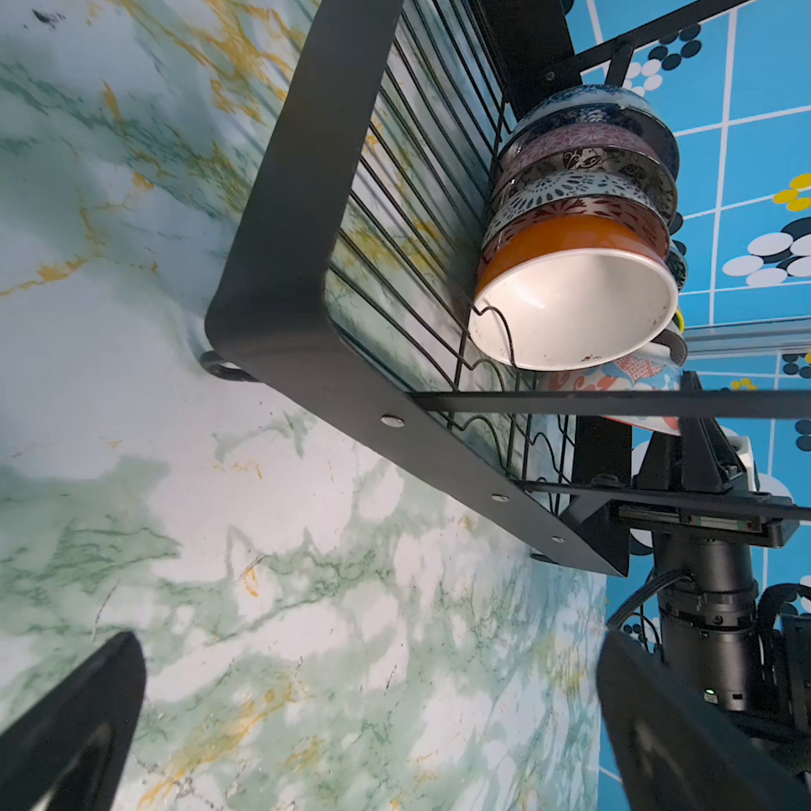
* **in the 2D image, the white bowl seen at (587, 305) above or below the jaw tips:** above
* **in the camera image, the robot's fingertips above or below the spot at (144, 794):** above
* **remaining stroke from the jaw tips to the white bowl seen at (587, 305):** 24.5 cm
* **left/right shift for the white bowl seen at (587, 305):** 15.2 cm right
